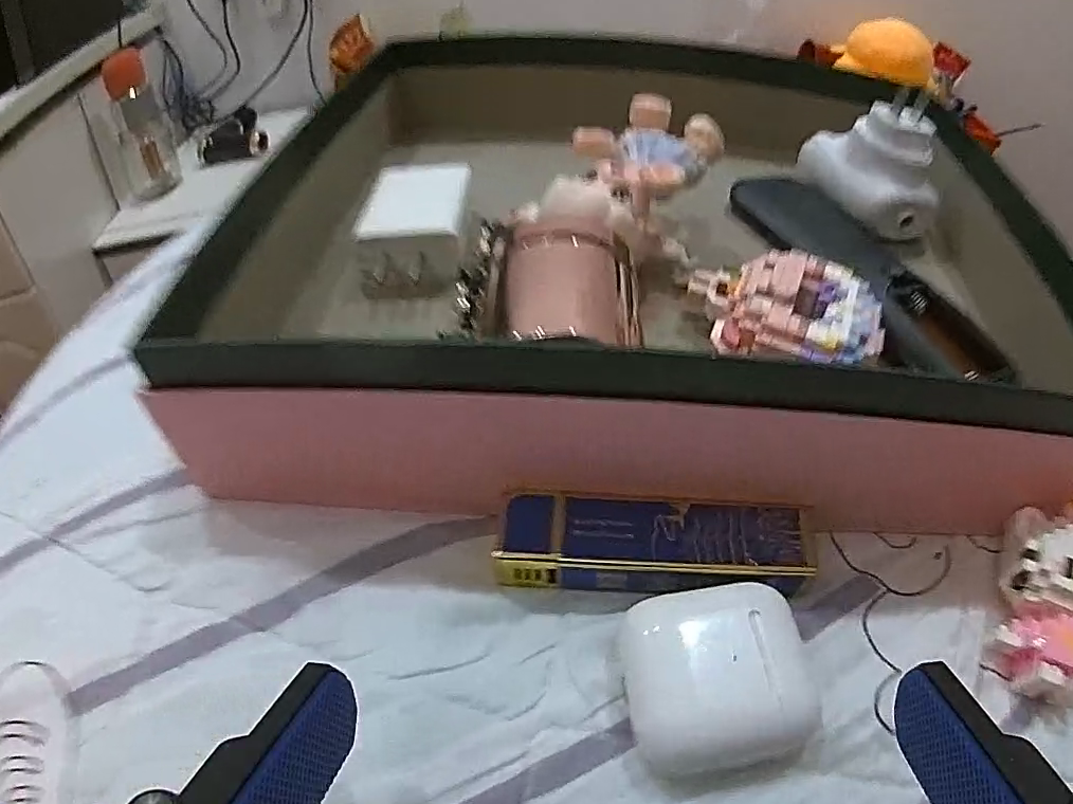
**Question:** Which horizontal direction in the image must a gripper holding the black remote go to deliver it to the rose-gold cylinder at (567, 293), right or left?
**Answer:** Left

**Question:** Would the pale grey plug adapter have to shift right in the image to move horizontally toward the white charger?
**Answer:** No

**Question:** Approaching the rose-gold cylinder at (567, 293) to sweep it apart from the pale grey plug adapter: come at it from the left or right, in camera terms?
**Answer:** Right

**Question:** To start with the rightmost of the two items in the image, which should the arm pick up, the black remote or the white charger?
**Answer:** The black remote

